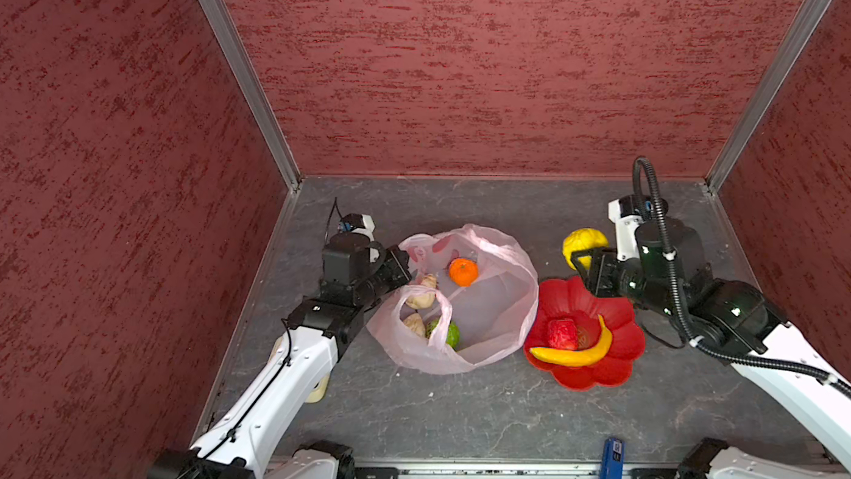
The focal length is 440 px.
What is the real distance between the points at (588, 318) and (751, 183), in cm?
56.7
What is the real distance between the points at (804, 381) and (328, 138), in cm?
110.4
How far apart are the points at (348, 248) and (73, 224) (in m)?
0.373
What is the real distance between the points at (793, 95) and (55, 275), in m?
1.350
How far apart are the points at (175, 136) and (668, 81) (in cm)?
103.4
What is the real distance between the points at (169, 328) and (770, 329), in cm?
92.4
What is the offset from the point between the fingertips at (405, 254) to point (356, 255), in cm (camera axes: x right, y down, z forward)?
-3.1, -1.5, -21.5
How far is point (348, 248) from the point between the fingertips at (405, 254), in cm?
22.7
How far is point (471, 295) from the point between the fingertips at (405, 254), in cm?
23.8
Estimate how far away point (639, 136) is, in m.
1.160
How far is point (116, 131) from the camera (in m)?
0.669
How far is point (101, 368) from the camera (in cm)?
64.8
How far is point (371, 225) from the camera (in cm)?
76.6
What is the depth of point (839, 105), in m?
0.849
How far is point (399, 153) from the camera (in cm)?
120.4
